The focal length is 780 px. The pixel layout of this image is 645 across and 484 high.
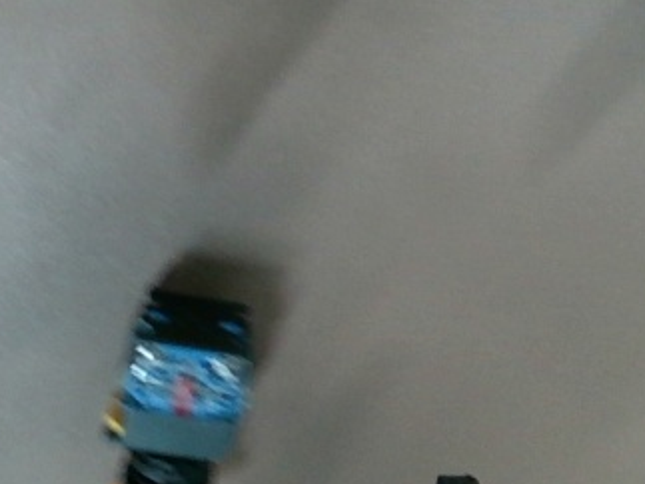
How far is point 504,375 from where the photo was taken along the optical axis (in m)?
0.258

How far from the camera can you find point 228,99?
208 mm

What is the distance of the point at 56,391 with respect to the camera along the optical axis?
25.1 centimetres

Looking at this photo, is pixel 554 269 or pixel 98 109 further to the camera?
pixel 554 269

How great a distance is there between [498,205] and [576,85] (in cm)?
4.0

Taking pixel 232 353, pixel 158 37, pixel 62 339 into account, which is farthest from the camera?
pixel 62 339

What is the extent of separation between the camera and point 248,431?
26.3 centimetres

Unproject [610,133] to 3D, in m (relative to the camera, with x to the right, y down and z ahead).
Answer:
(0.080, -0.031, 0.220)

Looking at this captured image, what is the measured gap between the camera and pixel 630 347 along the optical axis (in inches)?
10.07

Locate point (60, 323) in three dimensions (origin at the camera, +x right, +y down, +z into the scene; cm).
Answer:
(-8.2, 2.5, 23.9)

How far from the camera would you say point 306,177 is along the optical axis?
22.1cm

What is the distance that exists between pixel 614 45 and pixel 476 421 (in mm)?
129

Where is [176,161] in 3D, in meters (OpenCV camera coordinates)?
(-0.041, -0.023, 0.216)

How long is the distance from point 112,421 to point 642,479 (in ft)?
0.607

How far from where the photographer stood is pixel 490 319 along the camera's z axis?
247 millimetres

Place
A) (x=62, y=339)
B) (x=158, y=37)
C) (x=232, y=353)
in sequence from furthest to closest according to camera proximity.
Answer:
(x=62, y=339) > (x=232, y=353) > (x=158, y=37)

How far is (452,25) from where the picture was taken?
20.3cm

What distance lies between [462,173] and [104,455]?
154mm

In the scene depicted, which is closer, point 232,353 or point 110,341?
point 232,353

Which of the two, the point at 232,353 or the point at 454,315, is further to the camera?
the point at 454,315

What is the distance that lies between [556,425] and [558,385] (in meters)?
0.017

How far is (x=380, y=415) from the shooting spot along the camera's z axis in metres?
0.263

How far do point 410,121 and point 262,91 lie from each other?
0.042 m
